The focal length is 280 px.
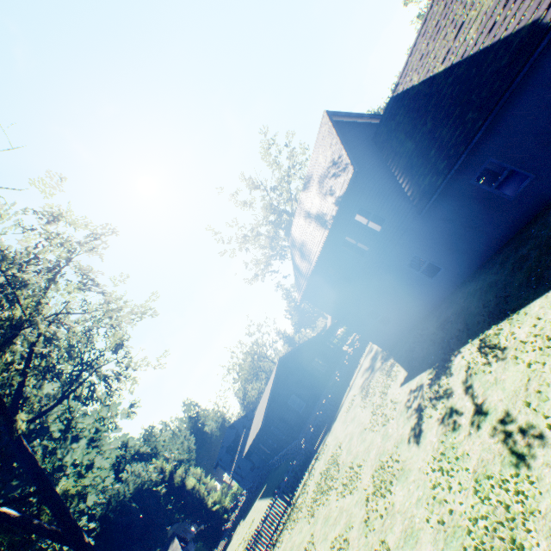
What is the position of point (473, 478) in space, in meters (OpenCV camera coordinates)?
(4.12, 4.22, 5.74)

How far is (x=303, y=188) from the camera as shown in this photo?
2119 centimetres

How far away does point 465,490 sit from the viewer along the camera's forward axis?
18.8 ft

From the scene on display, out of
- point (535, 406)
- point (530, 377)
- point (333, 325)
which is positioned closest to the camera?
point (535, 406)

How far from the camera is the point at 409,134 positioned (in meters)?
13.2

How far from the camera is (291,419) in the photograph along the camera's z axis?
2642cm

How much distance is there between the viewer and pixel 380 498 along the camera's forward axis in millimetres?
8594

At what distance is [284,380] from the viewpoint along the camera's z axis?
28.7 metres

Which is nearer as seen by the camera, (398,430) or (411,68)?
(398,430)

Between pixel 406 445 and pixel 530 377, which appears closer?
pixel 530 377

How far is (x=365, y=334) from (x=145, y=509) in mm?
48826

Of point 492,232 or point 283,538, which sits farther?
point 283,538

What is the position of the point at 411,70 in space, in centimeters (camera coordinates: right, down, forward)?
(652, -981, 1316)

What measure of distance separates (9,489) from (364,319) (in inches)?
810

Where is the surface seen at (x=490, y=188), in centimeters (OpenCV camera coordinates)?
(820, -331, 1052)

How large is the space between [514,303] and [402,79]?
1215 cm

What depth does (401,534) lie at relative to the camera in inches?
265

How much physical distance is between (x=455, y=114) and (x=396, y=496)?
13143 mm

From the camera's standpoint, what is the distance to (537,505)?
428 centimetres

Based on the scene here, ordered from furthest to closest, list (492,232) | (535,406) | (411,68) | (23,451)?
(411,68) > (492,232) > (23,451) > (535,406)

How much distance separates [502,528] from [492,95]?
37.9ft

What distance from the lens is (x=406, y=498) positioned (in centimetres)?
739

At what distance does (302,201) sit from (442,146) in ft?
36.7
